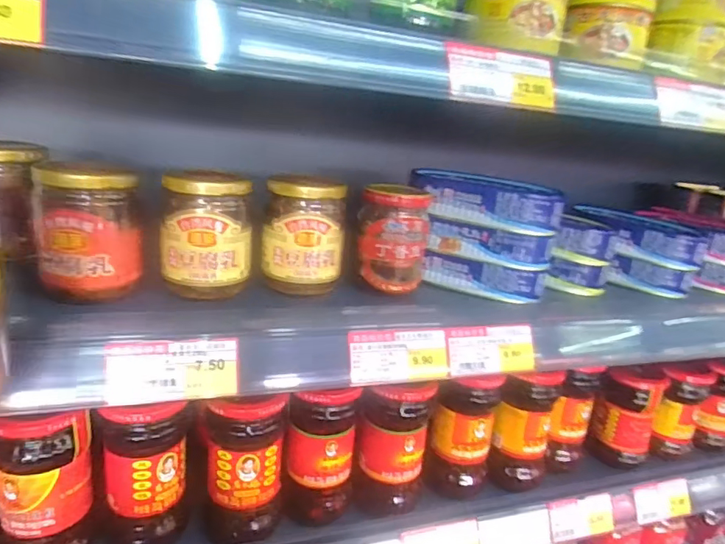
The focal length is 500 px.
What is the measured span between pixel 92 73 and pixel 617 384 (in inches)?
25.81

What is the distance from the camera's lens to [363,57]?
316 mm

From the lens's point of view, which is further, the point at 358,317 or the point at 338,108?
the point at 338,108

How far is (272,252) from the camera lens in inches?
15.59

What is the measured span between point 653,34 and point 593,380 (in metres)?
0.330

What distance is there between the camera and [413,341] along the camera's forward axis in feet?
1.226

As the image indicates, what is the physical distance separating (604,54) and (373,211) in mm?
217

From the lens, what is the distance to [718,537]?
72.2 cm

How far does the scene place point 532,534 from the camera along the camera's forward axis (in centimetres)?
61.0

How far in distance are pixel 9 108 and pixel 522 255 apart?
0.570 m

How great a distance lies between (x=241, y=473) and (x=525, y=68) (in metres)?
0.357

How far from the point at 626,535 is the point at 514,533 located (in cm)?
15.7

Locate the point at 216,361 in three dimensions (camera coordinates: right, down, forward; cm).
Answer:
(-9.5, 5.8, 32.5)

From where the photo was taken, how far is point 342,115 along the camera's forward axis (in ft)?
2.199

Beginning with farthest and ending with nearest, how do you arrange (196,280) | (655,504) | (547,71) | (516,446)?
1. (655,504)
2. (516,446)
3. (196,280)
4. (547,71)

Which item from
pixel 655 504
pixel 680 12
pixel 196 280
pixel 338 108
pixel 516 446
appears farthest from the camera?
pixel 338 108

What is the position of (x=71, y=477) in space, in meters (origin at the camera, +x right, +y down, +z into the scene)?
(-0.206, 0.146, 0.354)

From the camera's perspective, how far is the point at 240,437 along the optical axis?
1.276 feet

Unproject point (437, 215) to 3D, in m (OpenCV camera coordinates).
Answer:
(0.069, -0.052, 0.457)

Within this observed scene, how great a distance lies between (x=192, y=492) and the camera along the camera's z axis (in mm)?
430

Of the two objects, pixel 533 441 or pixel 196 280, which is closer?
pixel 196 280

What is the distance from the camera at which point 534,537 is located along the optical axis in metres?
0.611

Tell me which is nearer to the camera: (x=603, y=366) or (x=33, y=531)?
(x=33, y=531)
